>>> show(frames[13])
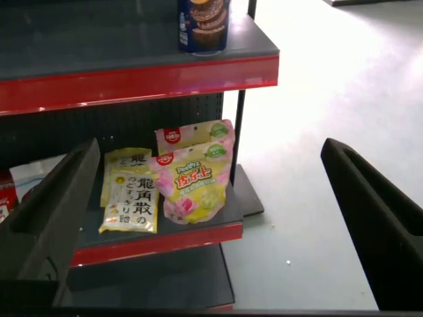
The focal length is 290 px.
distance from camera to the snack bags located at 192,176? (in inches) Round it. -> I'd estimate 25 inches.
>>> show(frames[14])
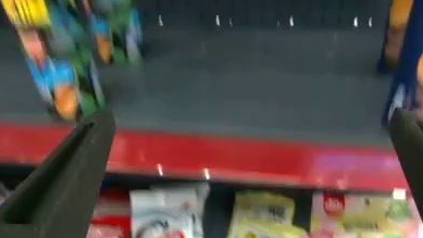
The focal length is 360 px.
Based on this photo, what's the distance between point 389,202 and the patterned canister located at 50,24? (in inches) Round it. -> About 22 inches, straight-line.
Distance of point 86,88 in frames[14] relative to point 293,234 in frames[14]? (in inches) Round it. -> I get 21 inches.
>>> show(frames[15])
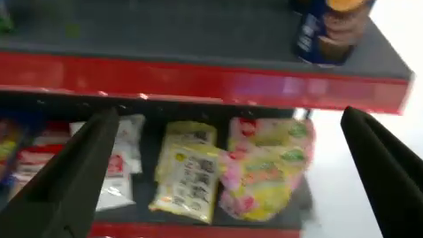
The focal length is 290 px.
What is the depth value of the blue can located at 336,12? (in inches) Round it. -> Somewhere near 11 inches.
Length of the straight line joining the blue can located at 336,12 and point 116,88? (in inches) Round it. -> About 9 inches.
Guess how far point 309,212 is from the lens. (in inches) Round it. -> Its depth is about 52 inches.
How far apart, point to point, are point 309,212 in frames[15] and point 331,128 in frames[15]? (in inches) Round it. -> 23 inches or so.
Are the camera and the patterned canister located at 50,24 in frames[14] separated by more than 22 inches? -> No
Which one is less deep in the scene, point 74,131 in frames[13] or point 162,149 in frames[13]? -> I'd say point 162,149 in frames[13].
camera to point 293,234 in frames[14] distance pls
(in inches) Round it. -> Roughly 29 inches from the viewpoint.
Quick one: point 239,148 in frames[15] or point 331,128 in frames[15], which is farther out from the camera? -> Probably point 331,128 in frames[15].
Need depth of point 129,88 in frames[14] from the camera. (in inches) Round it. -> I'd estimate 18 inches.
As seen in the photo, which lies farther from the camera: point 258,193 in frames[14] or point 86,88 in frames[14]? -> Point 258,193 in frames[14] lies farther out.
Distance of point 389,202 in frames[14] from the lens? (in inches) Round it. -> Looks like 23 inches.
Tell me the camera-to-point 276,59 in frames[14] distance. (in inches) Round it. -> Approximately 20 inches.
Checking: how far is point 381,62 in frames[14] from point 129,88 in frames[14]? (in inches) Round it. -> Roughly 13 inches in a straight line.
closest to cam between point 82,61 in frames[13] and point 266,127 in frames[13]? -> Should be point 82,61 in frames[13].
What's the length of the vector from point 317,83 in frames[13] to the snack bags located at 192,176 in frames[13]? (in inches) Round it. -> 76 inches
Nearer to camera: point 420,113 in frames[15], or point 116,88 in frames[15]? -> Going with point 116,88 in frames[15].
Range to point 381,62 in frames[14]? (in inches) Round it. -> 18 inches, roughly.
